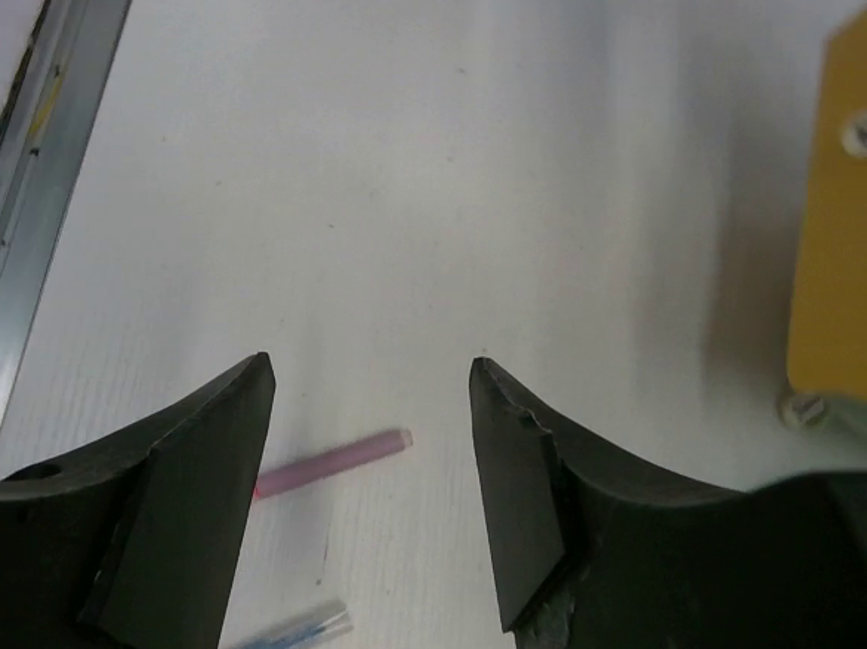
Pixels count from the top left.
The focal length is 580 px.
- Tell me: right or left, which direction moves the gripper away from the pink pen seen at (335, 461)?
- right
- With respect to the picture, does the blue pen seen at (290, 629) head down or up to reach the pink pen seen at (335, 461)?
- up
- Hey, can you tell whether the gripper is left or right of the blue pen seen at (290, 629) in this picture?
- right
